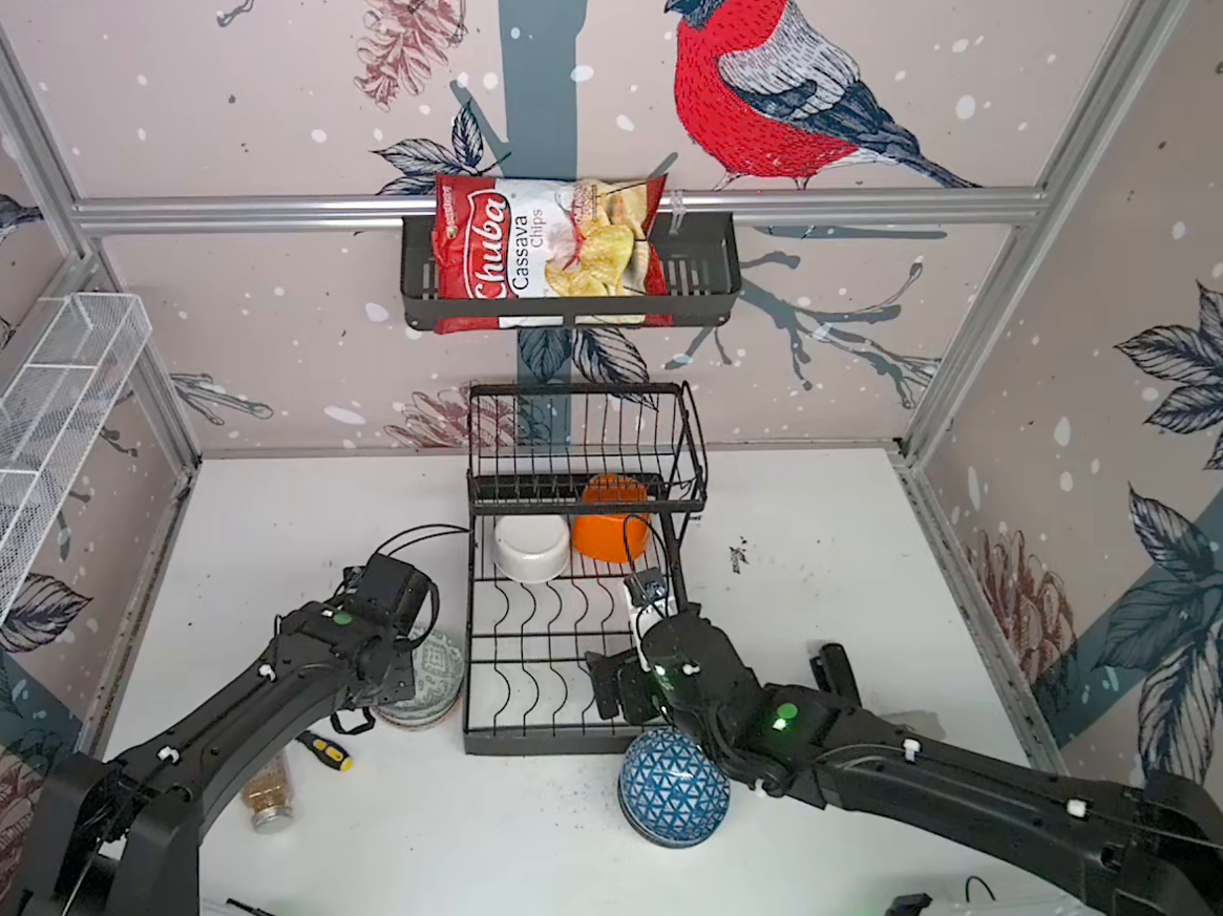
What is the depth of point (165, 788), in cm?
44.9
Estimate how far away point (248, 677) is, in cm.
55.5
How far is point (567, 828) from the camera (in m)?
0.858
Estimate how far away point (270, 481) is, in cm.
122.3
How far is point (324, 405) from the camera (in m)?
1.214
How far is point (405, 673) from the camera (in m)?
0.800
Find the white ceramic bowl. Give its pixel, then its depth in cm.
(524, 547), 102.2 cm
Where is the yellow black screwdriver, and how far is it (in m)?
(324, 749), 0.894 m
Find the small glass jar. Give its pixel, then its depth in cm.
(268, 794), 83.7 cm
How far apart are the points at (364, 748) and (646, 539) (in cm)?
46.9
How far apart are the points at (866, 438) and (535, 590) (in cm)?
64.9
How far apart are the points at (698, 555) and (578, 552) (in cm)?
17.9
